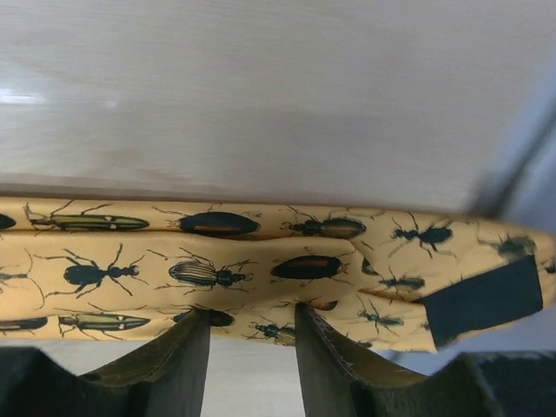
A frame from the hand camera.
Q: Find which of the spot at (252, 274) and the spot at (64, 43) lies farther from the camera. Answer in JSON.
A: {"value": "spot at (252, 274)"}
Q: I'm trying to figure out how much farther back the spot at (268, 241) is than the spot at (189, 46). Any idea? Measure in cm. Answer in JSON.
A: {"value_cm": 3}
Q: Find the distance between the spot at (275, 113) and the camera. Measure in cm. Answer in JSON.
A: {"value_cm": 10}
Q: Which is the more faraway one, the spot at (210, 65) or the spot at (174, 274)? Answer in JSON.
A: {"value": "spot at (174, 274)"}
